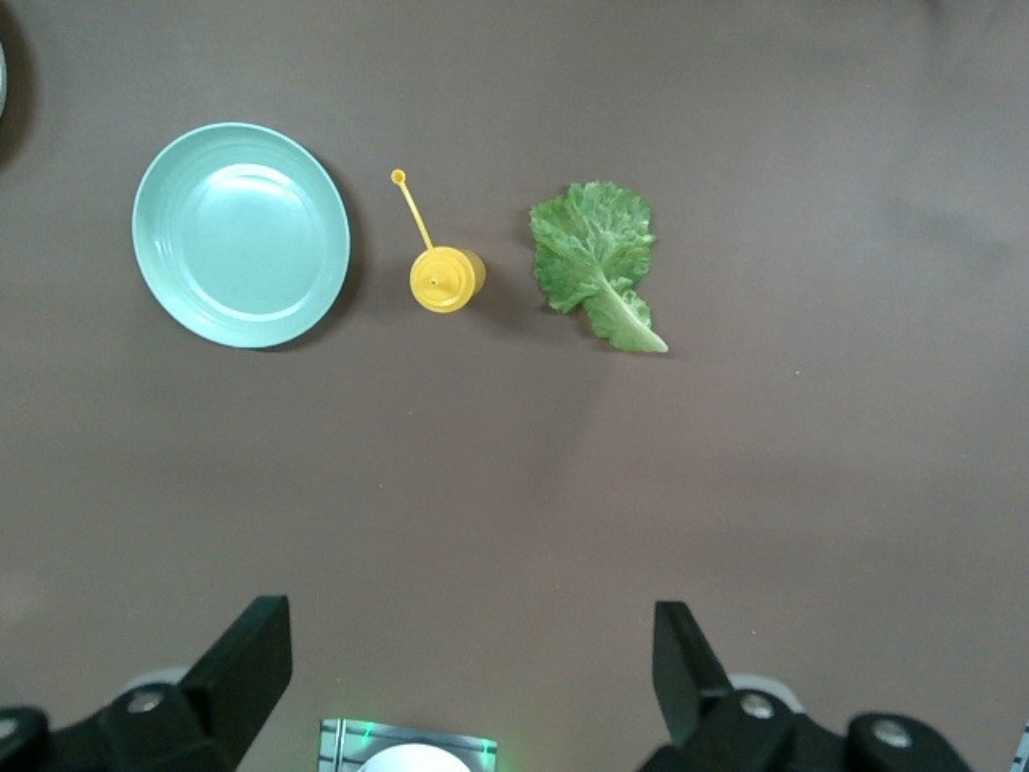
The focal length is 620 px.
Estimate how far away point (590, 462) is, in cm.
62.4
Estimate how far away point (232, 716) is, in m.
0.120
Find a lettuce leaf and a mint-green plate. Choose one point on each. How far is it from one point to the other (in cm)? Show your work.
Lettuce leaf: pixel (590, 232), depth ≈ 56.4 cm
Mint-green plate: pixel (241, 232), depth ≈ 57.6 cm
Gap across the image ≈ 32.3 cm
Depth gap = 57.6 - 56.4 = 1.2 cm
Total distance = √(gap across the image² + depth gap²) = √(32.3² + 1.2²) = 32.3 cm
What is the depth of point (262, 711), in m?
0.135
